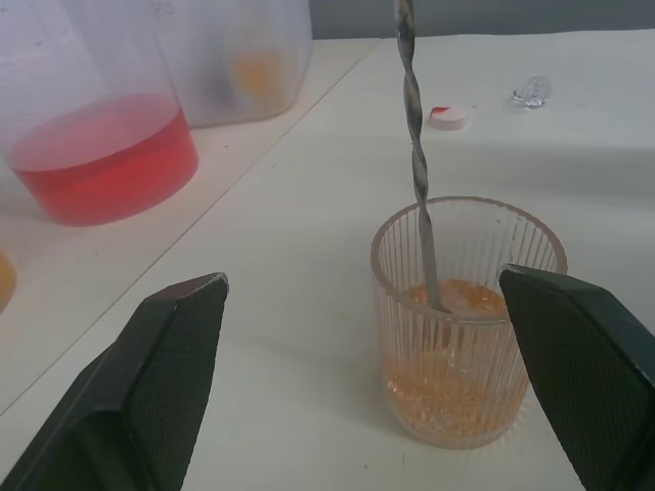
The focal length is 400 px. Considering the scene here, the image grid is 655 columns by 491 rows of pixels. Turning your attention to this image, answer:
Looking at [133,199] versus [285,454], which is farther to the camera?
[133,199]

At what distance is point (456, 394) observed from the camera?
16.0cm

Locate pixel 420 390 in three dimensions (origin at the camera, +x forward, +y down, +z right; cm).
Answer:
(16.5, 6.1, 3.8)

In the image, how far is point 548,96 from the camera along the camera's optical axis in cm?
41.8

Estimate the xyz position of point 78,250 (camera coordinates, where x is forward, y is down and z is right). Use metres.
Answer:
(0.363, 0.006, -0.226)

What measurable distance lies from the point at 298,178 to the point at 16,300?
257mm

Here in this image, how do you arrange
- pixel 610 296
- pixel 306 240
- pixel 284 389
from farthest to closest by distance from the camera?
pixel 306 240 → pixel 284 389 → pixel 610 296

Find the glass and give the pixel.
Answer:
(465, 318)

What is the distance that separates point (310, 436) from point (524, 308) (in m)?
0.146

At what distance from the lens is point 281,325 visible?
0.252m

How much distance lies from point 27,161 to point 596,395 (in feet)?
1.327

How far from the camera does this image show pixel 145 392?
6.0 centimetres

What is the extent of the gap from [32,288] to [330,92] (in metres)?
0.404

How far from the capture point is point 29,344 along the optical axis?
0.280 meters

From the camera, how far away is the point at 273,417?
20.9 cm

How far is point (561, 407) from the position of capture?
0.249ft

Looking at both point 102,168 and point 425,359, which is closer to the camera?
point 425,359

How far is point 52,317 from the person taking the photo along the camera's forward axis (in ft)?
0.976
